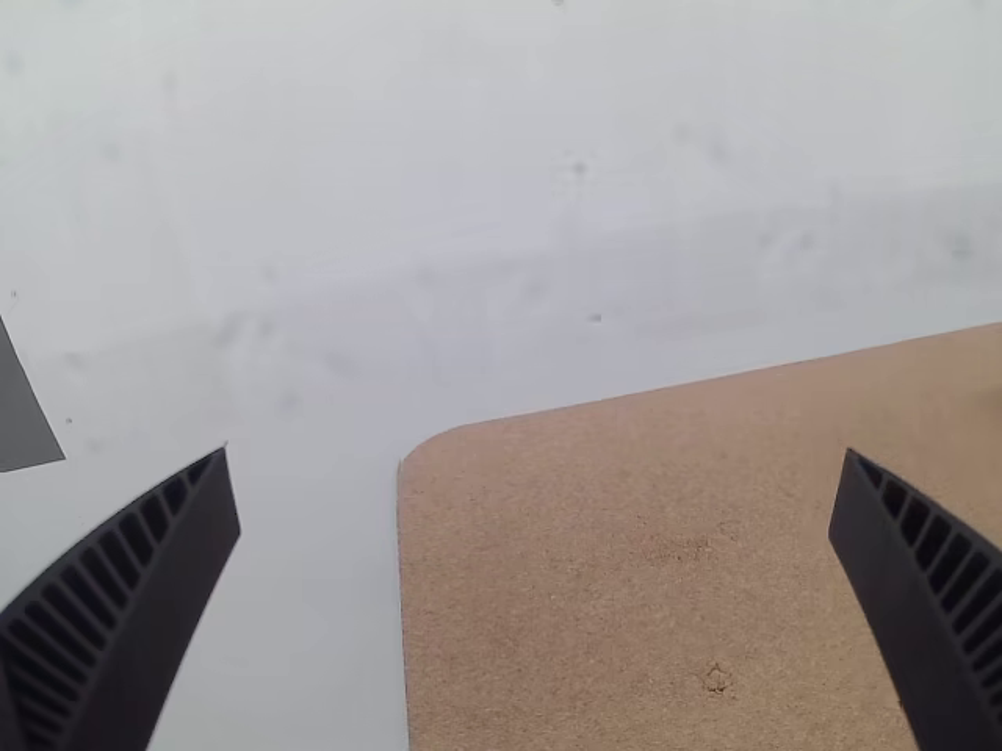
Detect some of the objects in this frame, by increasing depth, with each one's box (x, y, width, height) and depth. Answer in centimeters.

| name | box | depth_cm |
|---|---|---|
| brown fiberboard sheet | [398, 325, 604, 426] | 35.9 |
| dark gray flat panel | [0, 319, 64, 154] | 78.5 |

